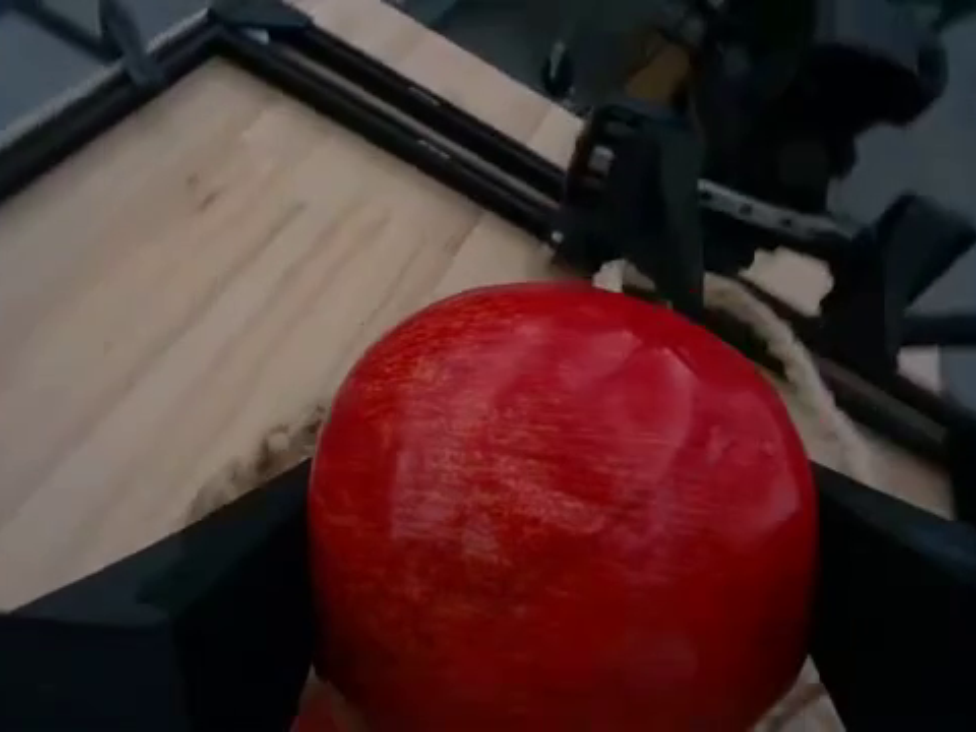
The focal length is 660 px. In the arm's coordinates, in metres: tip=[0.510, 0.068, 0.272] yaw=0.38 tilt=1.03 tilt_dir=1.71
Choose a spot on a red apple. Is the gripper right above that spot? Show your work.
Red apple: at (564, 495)
Where the gripper would land: (560, 487)
Offset right in the picture ≈ -0.014 m
Offset up in the picture ≈ -0.017 m
Picture right, in the arm's axes = (cos(yaw), sin(yaw)) = (cos(0.38), sin(0.38)) = (0.929, 0.371)
Picture up, in the arm's axes = (-sin(yaw), cos(yaw)) = (-0.371, 0.929)
Move = offset right × picture right + offset up × picture up = -0.014 × (0.929, 0.371) + (-0.017) × (-0.371, 0.929) = (-0.007, -0.021) m
Goal = tip + move = (0.510, 0.068) + (-0.007, -0.021) = (0.503, 0.047) m
Distance to move = √((-0.007)² + (-0.021)²) = 0.022 m
Lined up (within 0.02 m)? 0.022 ≥ 0.02, so no
